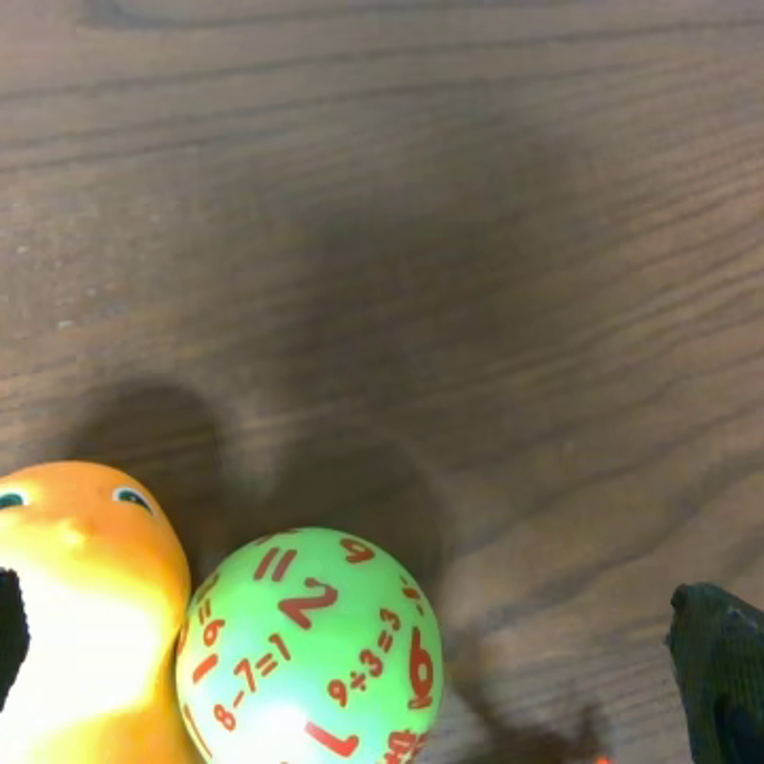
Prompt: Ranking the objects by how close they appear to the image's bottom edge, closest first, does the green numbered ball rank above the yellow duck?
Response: yes

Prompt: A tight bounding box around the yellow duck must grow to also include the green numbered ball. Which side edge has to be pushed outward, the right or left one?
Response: right

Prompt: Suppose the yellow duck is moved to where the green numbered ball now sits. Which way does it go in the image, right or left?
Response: right

